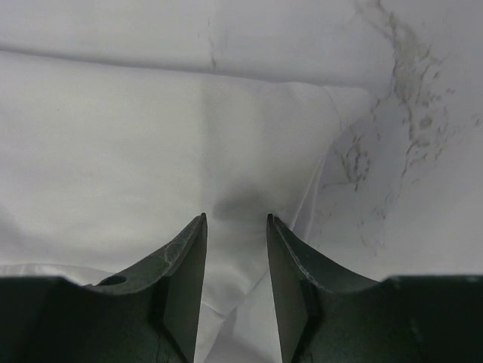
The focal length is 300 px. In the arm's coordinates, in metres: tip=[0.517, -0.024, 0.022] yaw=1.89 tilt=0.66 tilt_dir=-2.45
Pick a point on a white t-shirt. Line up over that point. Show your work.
White t-shirt: pixel (136, 144)
Spot straight below the gripper: (241, 216)
Offset right in the picture ≈ -0.057 m
Offset up in the picture ≈ 0.037 m
Picture right, in the arm's axes = (cos(yaw), sin(yaw)) = (cos(1.89), sin(1.89)) = (-0.314, 0.949)
Picture up, in the arm's axes = (-sin(yaw), cos(yaw)) = (-0.949, -0.314)
Move = offset right × picture right + offset up × picture up = -0.057 × (-0.314, 0.949) + 0.037 × (-0.949, -0.314) = (-0.017, -0.066) m
Target = tip + move = (0.517, -0.024) + (-0.017, -0.066) = (0.500, -0.090) m
Distance to move = √((-0.017)² + (-0.066)²) = 0.068 m
Lined up before the move (within 0.02 m)? 0.068 ≥ 0.02, so no
